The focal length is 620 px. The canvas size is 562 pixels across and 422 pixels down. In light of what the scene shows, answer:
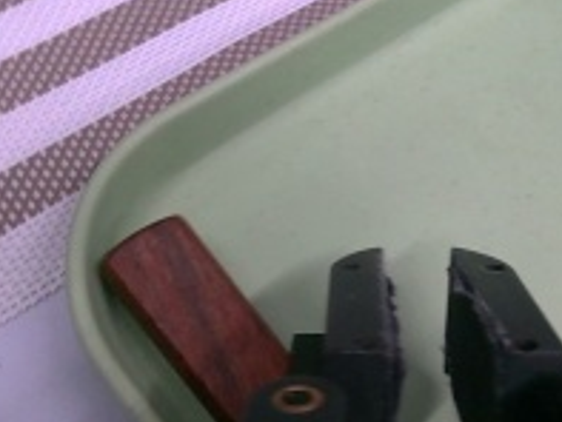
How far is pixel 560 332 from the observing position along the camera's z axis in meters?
0.117

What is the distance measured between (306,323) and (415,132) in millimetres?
50

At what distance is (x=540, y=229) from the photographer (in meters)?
0.127

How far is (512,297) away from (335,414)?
3.2 centimetres

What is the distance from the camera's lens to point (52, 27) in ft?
0.468

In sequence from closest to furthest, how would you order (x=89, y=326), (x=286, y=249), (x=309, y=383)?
(x=309, y=383)
(x=89, y=326)
(x=286, y=249)

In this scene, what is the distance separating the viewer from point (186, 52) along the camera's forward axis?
0.142 m

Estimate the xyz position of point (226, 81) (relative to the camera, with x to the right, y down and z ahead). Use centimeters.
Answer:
(-1.0, -2.4, 12.2)

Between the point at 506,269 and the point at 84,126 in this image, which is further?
the point at 84,126

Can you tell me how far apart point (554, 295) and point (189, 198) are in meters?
0.076

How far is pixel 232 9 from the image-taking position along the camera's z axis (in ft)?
0.489

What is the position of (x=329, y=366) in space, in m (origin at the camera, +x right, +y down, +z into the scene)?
(0.006, 0.019, 0.073)

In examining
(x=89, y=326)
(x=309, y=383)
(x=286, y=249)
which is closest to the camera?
(x=309, y=383)

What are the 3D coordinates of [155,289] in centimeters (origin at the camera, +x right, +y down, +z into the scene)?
(-2.1, 1.4, 10.9)

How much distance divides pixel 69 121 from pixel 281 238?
0.049 metres

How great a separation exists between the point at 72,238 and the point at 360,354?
5.7 centimetres

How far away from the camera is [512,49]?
0.149 metres

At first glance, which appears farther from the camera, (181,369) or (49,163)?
(49,163)

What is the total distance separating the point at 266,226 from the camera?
4.85 inches

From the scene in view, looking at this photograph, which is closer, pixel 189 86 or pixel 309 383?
pixel 309 383

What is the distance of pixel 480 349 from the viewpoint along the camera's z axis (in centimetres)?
7.6

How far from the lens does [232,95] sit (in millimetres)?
124

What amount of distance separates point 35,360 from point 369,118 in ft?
0.266
